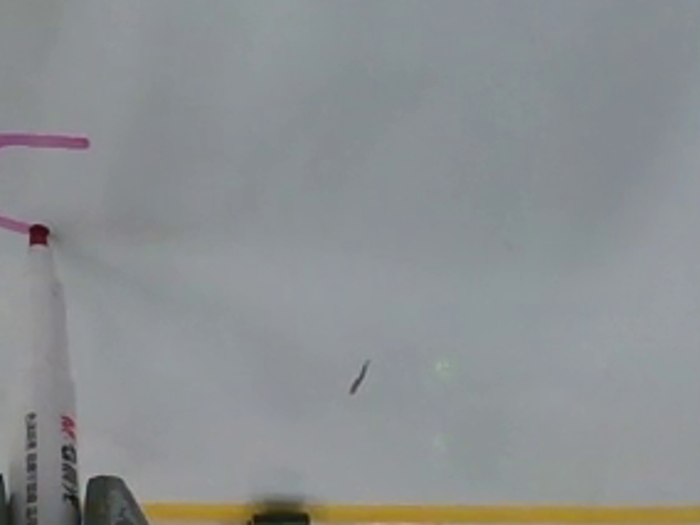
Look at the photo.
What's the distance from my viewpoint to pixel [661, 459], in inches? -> 9.8
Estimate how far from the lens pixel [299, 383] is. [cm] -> 21.7
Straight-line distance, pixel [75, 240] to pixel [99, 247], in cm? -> 0.5
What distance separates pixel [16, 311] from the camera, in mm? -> 193
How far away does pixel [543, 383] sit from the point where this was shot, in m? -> 0.224
